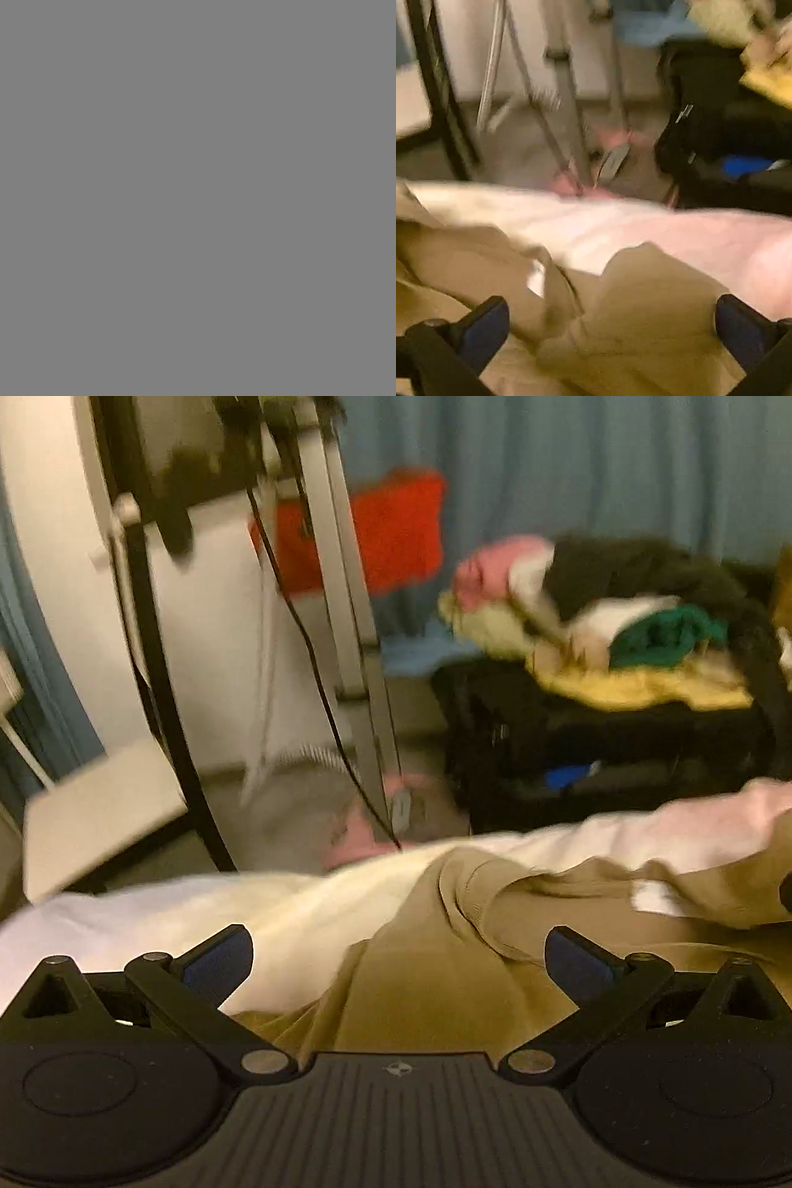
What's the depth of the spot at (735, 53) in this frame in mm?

711

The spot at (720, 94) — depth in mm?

648

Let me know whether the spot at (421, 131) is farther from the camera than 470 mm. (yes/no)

yes

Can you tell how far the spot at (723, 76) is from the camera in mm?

673

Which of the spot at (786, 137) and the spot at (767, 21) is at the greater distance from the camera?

spot at (767, 21)

